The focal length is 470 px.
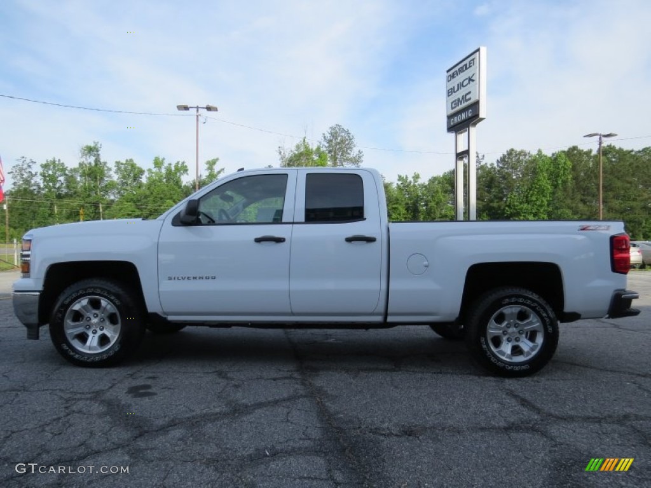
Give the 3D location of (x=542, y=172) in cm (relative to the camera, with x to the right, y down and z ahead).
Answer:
(2792, -920, 6078)

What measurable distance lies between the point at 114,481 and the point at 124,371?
7.23 ft

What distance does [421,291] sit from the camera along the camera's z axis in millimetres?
4285

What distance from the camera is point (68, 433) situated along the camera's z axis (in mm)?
2992

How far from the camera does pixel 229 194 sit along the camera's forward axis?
4.64 m

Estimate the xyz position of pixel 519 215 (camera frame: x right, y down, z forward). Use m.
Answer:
(25.25, -3.76, 61.44)

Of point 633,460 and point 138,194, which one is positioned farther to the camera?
point 138,194

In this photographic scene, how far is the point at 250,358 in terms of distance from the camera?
16.4 feet

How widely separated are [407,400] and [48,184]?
257 ft

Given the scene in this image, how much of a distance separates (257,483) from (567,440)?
1.91 metres

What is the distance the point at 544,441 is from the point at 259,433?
5.79 feet

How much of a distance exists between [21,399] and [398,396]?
2904 millimetres

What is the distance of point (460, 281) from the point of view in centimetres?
425

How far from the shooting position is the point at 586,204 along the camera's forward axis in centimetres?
6675

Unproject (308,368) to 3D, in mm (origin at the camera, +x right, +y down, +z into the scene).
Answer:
(-164, 1207, 4590)

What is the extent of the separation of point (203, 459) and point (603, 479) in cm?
212

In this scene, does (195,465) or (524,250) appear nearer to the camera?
(195,465)

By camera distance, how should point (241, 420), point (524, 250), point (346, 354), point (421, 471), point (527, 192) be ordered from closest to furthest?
point (421, 471) → point (241, 420) → point (524, 250) → point (346, 354) → point (527, 192)

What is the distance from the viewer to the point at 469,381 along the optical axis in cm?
417

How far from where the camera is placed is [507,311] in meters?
4.27

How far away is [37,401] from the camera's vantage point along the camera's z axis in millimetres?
3588

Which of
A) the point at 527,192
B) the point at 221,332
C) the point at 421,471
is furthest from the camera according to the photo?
the point at 527,192

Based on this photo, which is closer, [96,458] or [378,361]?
[96,458]
